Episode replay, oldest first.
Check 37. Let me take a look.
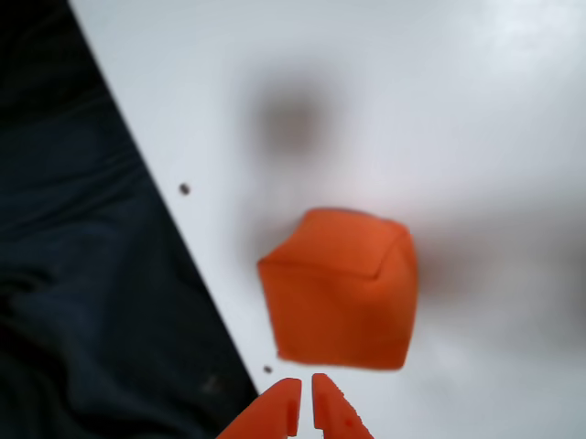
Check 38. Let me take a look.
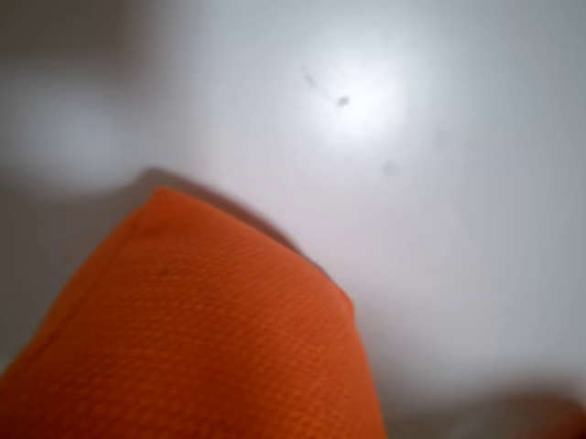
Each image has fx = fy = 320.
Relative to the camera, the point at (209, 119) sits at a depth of 3 inches.
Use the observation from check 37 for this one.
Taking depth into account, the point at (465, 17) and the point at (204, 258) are 8 inches apart.
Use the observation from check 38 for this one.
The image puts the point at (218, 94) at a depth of 3 inches.
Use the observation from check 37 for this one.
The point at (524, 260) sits 7 inches from the camera.
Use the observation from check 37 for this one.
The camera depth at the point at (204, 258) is 10 inches.
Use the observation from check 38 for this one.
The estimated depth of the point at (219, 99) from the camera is 3 inches.
